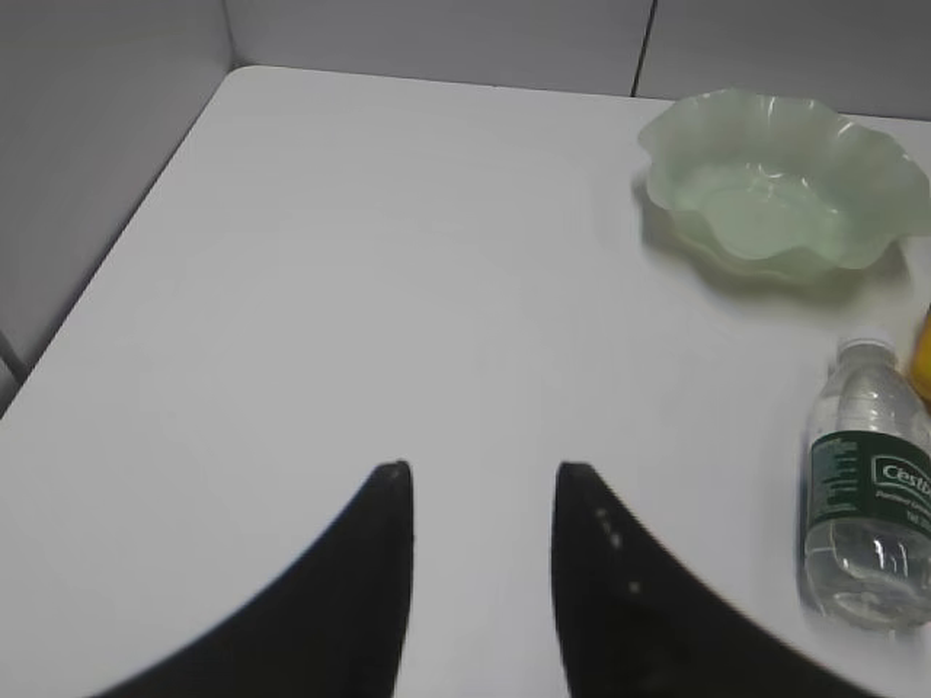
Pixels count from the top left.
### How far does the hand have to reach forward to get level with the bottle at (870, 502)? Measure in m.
0.175 m

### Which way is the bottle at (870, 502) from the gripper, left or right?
right

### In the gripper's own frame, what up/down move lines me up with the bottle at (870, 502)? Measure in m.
down by 0.120 m

